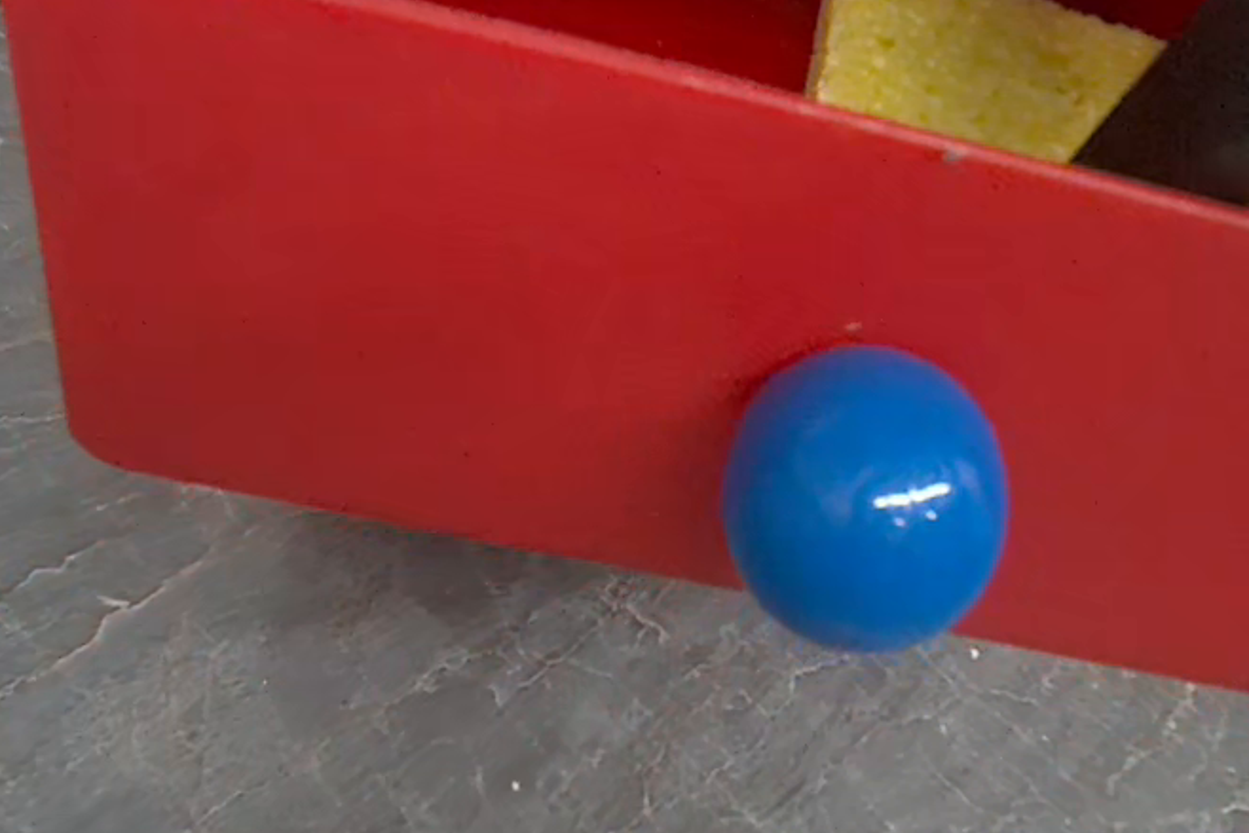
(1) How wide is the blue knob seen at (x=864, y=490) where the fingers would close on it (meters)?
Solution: 0.030
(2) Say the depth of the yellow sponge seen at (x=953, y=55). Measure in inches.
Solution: 9.1
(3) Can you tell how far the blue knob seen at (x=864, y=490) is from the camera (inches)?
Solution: 5.1
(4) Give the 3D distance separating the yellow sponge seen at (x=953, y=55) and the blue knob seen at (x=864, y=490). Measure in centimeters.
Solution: 12.4
